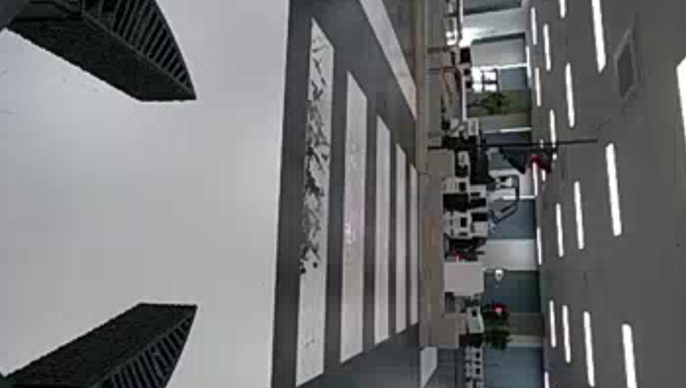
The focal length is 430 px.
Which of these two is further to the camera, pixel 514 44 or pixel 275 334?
pixel 514 44

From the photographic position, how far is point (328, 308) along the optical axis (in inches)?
111.44

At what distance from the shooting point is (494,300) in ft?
44.328

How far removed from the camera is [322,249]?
9.094ft

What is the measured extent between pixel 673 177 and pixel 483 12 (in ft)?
33.886

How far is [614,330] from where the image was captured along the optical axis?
5.902 metres

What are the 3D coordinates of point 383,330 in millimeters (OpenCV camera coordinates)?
(394, 1345, 4172)

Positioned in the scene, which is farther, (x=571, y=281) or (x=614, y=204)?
(x=571, y=281)

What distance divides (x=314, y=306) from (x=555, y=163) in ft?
30.082

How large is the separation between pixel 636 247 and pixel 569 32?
486.8 cm

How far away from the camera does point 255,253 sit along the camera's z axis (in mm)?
550

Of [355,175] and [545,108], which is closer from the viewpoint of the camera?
[355,175]

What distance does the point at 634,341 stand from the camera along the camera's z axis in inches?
201.46

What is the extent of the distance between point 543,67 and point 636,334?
832.9 centimetres

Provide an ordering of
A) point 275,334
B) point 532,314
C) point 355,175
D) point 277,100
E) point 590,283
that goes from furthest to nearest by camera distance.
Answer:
point 532,314, point 590,283, point 355,175, point 275,334, point 277,100

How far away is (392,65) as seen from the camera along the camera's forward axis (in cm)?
511.9

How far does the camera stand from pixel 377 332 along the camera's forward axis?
4008mm

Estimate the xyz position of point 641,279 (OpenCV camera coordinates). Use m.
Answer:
(3.426, 0.981, 4.823)

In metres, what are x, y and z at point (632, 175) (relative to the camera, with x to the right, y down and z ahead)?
(3.478, -0.223, 5.084)

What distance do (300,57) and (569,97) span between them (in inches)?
293.38

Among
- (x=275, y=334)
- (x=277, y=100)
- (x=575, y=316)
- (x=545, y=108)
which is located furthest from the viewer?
(x=545, y=108)

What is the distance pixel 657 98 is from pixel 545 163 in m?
1.958

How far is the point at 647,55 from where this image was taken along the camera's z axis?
4.508 metres
